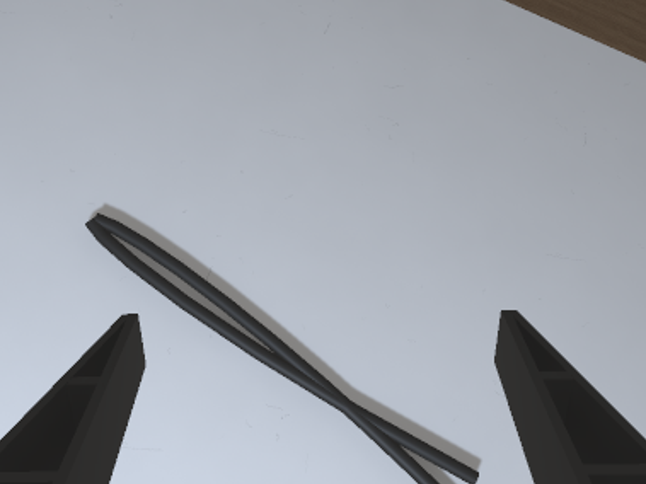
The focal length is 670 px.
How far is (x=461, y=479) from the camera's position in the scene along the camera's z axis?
0.327 m

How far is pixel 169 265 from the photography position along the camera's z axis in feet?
1.075

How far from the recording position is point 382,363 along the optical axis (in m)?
0.339

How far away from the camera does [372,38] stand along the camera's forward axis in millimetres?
410

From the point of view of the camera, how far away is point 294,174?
0.366 meters

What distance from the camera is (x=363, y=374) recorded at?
335 mm

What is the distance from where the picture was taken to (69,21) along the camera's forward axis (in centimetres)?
37.1

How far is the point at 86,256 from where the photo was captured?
1.074ft
